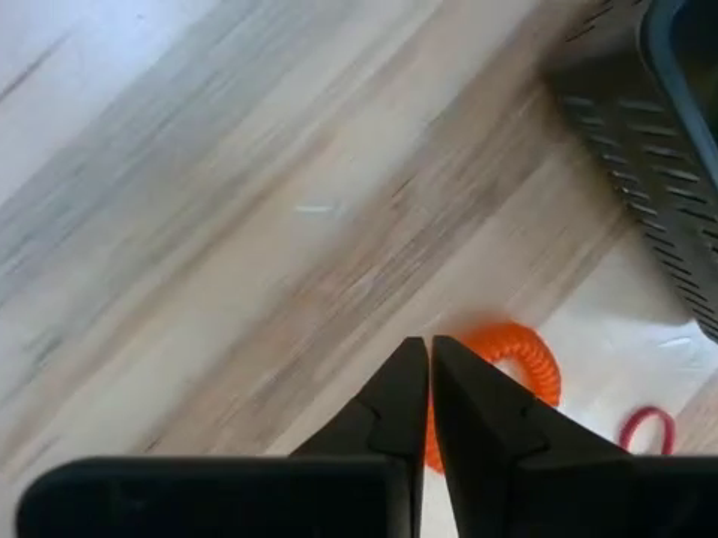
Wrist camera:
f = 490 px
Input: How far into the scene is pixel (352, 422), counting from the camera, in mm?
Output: 66 millimeters
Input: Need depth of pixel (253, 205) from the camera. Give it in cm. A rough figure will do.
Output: 12 centimeters
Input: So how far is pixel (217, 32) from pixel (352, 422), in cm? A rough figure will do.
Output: 9 centimeters
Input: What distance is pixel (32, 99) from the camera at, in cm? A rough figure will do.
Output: 10 centimeters
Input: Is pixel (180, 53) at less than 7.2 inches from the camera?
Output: yes
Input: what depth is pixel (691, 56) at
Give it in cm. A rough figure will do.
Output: 15 centimeters
